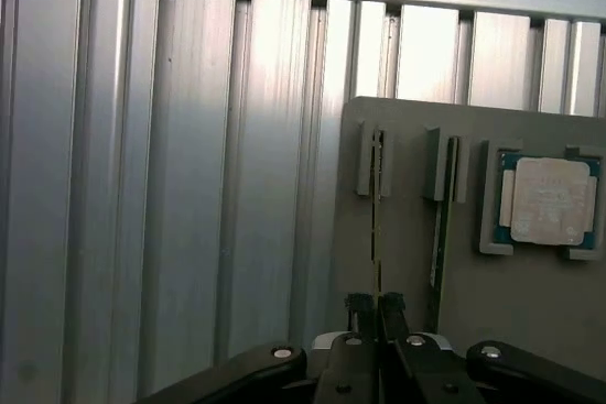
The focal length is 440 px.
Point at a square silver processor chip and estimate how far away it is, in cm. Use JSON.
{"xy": [552, 198], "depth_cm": 21.5}
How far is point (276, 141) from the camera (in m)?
0.231
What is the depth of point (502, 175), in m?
0.215
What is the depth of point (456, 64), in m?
0.235
